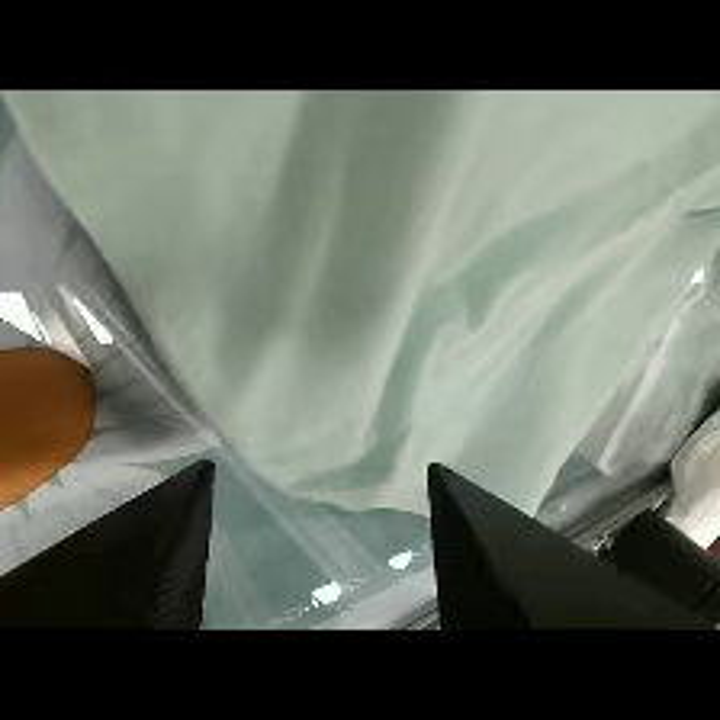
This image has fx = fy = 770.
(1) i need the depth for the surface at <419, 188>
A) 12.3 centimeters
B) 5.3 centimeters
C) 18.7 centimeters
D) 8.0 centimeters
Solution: C) 18.7 centimeters
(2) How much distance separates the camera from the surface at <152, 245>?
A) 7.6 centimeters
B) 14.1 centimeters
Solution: B) 14.1 centimeters
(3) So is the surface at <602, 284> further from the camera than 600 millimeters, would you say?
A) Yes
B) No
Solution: B) No
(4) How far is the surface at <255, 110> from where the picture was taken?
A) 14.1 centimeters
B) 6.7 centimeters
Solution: A) 14.1 centimeters
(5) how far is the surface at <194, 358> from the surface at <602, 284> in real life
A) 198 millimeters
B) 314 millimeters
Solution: A) 198 millimeters
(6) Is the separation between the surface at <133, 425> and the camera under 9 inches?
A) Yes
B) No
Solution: A) Yes
